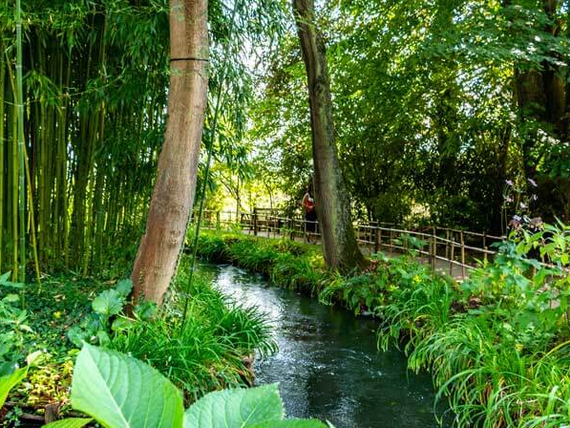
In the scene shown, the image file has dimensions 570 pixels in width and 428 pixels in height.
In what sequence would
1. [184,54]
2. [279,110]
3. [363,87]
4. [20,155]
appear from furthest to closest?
[279,110]
[363,87]
[184,54]
[20,155]

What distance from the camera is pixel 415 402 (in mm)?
3329

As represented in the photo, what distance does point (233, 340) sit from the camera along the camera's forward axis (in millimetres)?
3708

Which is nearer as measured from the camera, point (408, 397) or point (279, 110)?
point (408, 397)

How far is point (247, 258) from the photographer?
8.59m

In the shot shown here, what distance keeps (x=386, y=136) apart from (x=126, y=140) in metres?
5.02

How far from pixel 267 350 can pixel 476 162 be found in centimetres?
589

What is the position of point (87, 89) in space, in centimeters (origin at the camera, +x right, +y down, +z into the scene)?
(-132, -83, 354)

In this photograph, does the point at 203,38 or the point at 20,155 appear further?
the point at 203,38

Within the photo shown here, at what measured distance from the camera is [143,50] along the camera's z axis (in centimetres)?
349

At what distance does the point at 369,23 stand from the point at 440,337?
4.10 meters

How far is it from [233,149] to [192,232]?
482 cm

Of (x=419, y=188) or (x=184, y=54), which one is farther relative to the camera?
(x=419, y=188)

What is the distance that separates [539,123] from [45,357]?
5367 millimetres

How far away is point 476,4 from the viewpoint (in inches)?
232

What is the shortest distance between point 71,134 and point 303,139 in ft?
18.1

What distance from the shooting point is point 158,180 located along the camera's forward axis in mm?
3120

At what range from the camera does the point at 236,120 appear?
153 inches

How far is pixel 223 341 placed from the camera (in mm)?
3571

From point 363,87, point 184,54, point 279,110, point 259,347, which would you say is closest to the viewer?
point 184,54

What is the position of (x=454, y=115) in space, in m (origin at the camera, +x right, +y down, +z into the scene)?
(2.54, -1.48, 7.79)

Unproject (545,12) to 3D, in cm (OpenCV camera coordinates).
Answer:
(270, -208, 537)

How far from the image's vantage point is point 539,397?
2692mm
